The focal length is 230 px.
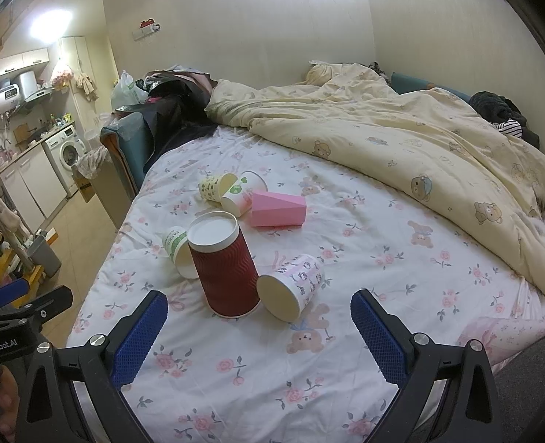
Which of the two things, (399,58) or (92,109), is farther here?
(92,109)

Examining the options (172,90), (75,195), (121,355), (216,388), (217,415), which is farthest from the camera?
(75,195)

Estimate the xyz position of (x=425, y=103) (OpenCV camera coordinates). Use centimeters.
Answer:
(60.1, -45.7, 63.7)

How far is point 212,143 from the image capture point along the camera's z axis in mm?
797

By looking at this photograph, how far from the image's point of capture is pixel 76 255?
1.10 m

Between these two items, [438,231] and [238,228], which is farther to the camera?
[438,231]

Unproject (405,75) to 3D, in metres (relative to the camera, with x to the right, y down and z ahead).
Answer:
(0.901, -0.973, 1.074)

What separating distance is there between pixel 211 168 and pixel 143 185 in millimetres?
211

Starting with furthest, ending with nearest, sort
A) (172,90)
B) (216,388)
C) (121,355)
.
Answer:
(172,90), (216,388), (121,355)

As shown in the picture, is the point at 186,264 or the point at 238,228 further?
the point at 186,264

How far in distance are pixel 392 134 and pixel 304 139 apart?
258mm

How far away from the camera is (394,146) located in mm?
471

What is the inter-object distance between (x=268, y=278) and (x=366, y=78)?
4.396 feet

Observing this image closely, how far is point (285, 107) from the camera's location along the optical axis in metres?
0.80

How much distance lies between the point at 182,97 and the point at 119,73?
34.34 inches

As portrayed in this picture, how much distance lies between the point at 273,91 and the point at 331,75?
37.9 centimetres

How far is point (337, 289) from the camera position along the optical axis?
302 millimetres

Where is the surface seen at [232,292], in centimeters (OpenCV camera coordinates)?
(-4.7, 8.6, 25.9)

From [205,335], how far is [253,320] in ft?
0.22

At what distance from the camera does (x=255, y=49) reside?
1267mm

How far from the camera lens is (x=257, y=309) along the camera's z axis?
0.29 metres

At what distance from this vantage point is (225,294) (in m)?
0.26

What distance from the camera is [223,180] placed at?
0.45 meters
